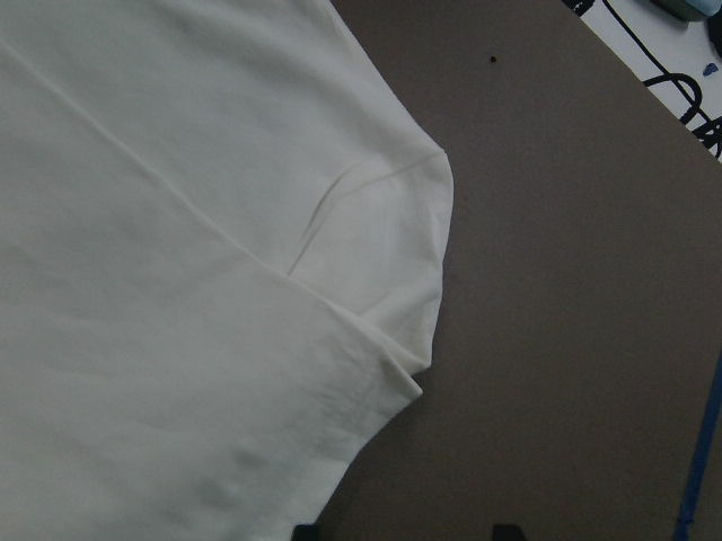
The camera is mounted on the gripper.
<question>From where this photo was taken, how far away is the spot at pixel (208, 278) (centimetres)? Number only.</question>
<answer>19.3</answer>
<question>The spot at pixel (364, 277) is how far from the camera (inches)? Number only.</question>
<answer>8.6</answer>
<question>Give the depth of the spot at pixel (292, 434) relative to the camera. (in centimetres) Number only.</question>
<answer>18.7</answer>
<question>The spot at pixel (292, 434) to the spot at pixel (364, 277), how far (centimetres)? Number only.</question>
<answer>6.9</answer>
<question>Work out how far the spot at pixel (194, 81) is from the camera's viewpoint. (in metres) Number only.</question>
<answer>0.209</answer>
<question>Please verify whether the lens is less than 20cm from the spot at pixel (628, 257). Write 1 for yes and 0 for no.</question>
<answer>0</answer>
